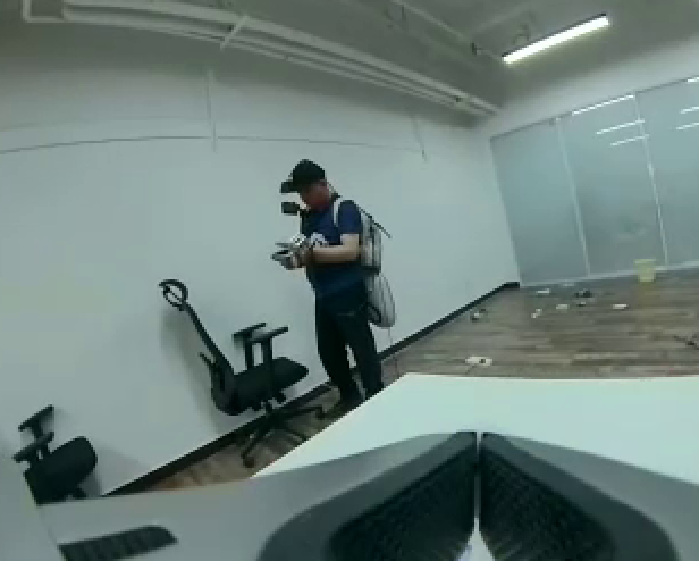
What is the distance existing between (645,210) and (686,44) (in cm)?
217.0

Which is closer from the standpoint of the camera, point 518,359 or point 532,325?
point 518,359

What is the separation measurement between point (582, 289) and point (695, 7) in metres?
3.87

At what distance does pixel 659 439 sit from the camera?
0.24 m

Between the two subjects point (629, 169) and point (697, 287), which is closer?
point (697, 287)

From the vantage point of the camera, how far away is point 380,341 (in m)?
3.26

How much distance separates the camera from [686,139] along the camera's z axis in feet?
8.01

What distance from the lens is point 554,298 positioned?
11.181ft

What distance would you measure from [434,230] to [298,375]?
242.4 cm

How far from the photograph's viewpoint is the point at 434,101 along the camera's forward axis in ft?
12.31

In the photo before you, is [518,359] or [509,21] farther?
[509,21]

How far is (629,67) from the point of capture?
277.6 cm

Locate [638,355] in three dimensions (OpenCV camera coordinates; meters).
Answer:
(1.716, 0.495, 1.564)

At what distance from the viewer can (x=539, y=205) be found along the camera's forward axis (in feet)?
13.56

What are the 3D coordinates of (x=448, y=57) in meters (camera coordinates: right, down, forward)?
(1.123, -2.995, 3.987)

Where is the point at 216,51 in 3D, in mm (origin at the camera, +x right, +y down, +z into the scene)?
(-1180, -1779, 2577)

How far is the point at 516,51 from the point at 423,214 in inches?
81.58

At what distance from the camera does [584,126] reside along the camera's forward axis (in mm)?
3413

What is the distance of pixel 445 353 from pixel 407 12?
357.8 cm

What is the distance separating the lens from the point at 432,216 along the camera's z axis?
152.71 inches

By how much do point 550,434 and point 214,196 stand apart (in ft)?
8.70
